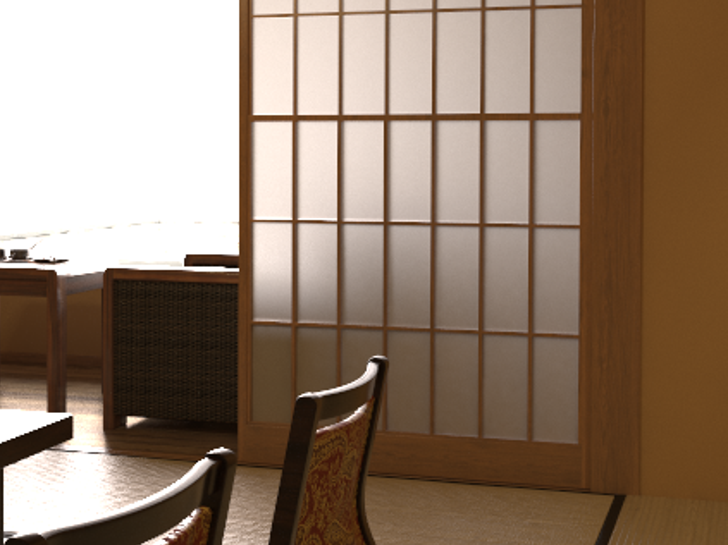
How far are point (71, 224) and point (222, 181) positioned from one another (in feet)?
6.70

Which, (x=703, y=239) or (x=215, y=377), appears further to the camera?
(x=215, y=377)

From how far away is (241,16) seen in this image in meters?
4.36

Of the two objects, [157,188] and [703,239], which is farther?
[157,188]

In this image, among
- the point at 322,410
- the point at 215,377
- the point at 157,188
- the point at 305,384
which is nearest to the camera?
the point at 322,410

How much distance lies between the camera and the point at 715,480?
4.14 m

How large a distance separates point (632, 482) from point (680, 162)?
850 mm

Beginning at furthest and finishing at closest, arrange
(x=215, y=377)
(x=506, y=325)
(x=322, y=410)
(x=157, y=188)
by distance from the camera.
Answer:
1. (x=157, y=188)
2. (x=506, y=325)
3. (x=215, y=377)
4. (x=322, y=410)

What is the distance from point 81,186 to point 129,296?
8227 millimetres

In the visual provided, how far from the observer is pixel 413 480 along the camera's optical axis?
4.28 metres

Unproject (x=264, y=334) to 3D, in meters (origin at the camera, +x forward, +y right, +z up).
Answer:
(6.91, -0.45, -0.28)

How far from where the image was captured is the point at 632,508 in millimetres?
4035

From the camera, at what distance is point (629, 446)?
417 cm

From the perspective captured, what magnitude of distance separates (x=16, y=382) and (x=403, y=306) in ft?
7.09

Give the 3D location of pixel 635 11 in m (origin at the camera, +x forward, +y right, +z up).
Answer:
(4.08, 0.70, 0.69)

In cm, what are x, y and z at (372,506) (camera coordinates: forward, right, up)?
(396, 2, -59)

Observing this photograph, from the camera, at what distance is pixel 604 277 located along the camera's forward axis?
415 centimetres

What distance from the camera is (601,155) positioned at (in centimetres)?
413

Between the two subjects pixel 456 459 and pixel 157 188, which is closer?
pixel 456 459

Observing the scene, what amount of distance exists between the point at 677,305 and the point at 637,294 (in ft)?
0.33

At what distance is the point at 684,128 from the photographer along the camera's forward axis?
4085 mm

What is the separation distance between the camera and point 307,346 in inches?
272

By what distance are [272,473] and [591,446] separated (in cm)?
87
